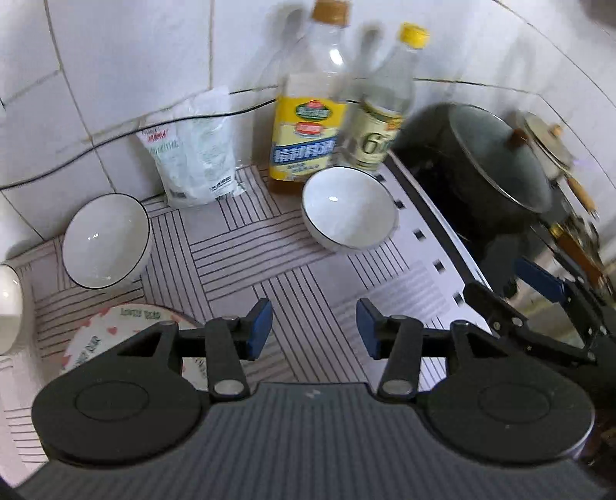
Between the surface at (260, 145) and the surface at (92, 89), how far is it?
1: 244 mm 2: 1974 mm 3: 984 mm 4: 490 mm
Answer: 1: 244 mm
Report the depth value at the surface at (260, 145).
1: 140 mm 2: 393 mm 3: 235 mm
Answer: 2: 393 mm
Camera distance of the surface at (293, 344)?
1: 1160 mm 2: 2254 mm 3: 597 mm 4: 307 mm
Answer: 4: 307 mm
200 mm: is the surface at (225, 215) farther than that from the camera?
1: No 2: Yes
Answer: 2: Yes
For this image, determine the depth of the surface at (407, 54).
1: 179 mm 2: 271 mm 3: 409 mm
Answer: 2: 271 mm
